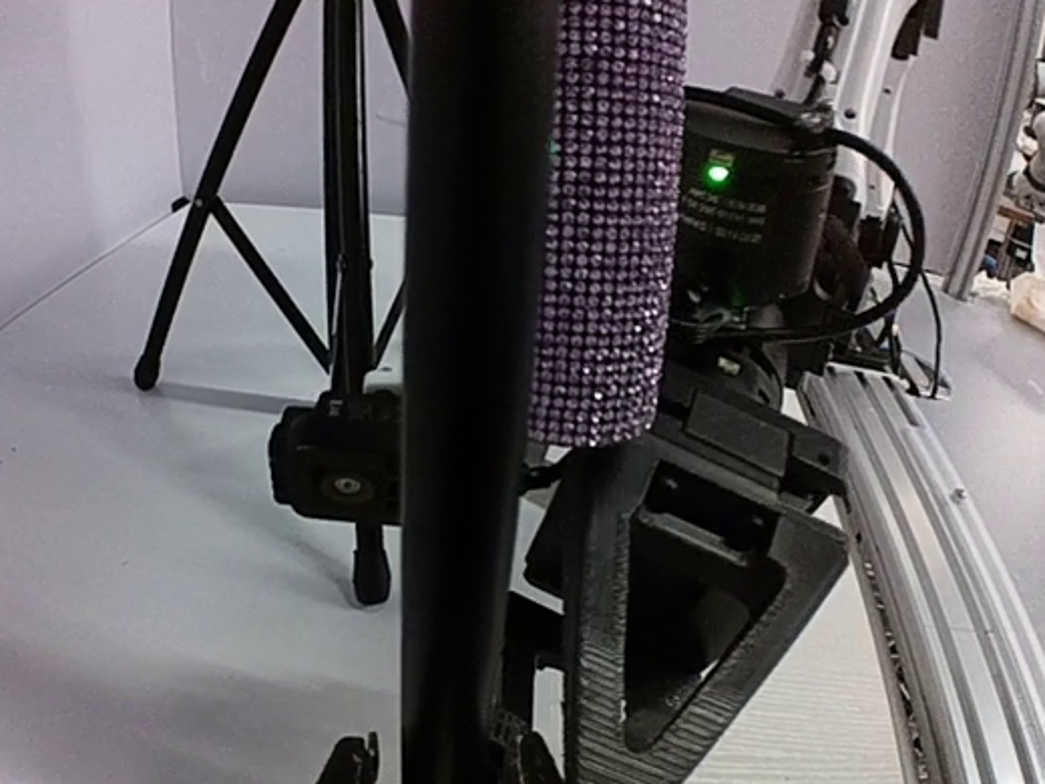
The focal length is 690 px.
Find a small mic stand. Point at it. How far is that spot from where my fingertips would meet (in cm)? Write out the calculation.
Where the fingertips would meet: at (435, 769), depth: about 9.3 cm
Small mic stand: at (461, 346), depth: about 5.4 cm
Forward = object depth - fingertip depth = 5.4 - 9.3 = -3.9 cm
Right of the fingertips: about 0.2 cm
Down from the fingertips: about -5.8 cm
Distance = sqrt(forward^2 + right^2 + down^2) = sqrt((-3.9)^2 + 0.2^2 + (-5.8)^2) = 7.0 cm
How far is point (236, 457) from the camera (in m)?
0.42
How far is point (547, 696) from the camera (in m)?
0.28
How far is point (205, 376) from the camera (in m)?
0.49
